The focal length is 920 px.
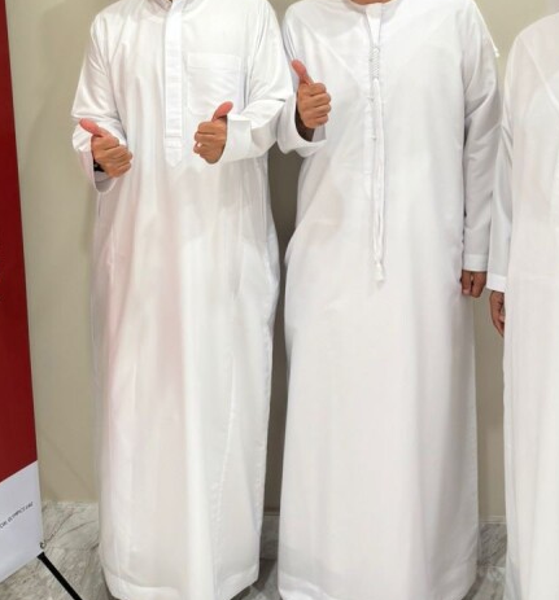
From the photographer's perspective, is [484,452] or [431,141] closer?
[431,141]

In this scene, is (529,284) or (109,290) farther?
(109,290)

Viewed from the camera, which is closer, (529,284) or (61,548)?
(529,284)

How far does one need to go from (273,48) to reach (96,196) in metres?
0.73

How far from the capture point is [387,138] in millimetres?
2268

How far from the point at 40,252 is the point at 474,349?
55.0 inches

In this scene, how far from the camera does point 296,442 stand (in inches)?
98.7

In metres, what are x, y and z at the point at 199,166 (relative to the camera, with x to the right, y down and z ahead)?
(-0.20, -0.34, 2.29)

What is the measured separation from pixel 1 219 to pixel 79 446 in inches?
39.9

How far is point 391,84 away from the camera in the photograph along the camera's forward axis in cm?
225

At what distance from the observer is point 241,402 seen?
249 cm

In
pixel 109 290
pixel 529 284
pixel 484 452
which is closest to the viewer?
pixel 529 284

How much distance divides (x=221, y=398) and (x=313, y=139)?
2.35ft

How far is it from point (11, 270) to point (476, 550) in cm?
150

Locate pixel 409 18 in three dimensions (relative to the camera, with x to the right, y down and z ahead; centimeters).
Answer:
(33, -71, 226)

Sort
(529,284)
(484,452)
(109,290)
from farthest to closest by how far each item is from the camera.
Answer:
(484,452) > (109,290) > (529,284)

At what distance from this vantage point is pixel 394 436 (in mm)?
2387

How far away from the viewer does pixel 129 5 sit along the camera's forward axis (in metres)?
2.39

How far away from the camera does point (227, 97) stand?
2.29 m

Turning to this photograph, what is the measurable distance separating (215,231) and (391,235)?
442mm

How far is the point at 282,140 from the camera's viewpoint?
7.51ft

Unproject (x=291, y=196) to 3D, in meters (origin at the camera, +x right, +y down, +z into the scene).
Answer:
(0.04, -0.32, 2.81)

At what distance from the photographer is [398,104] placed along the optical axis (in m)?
2.25
